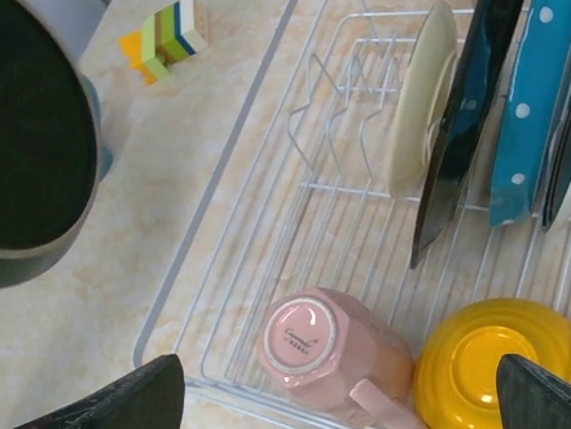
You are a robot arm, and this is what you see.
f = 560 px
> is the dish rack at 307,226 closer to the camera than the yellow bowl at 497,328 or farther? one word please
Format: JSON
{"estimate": "farther"}
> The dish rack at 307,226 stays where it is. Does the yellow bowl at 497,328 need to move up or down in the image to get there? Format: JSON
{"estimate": "up"}
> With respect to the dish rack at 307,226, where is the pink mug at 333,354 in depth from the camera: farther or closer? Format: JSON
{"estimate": "closer"}
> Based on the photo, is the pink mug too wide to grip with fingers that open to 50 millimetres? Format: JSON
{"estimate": true}
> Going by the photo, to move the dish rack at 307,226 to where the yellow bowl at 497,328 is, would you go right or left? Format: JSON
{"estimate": "right"}
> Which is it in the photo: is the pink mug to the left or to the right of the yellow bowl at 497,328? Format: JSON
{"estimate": "left"}
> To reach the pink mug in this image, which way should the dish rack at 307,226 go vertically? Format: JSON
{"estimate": "down"}
